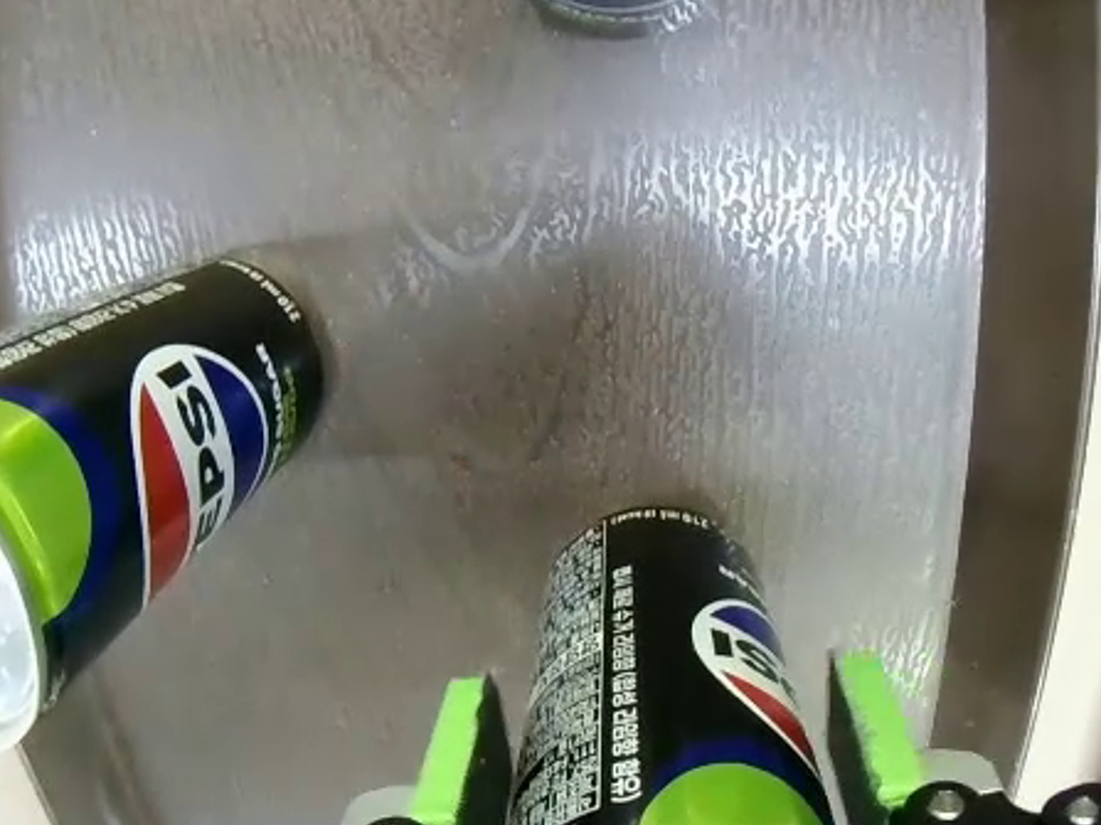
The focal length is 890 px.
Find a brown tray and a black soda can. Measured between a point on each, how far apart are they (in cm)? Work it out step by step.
Brown tray: at (599, 323), depth ~ 19.4 cm
Black soda can: at (661, 791), depth ~ 10.3 cm
Offset in the image plane ~ 7.2 cm
Depth offset = 19.4 - 10.3 = 9.1 cm
Straight-line distance = sqrt(offset in the image plane**2 + depth offset**2) = sqrt(7.2**2 + 9.1**2) = 11.6 cm
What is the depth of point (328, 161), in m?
0.18
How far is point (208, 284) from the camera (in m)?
0.16
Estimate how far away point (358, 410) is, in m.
0.20
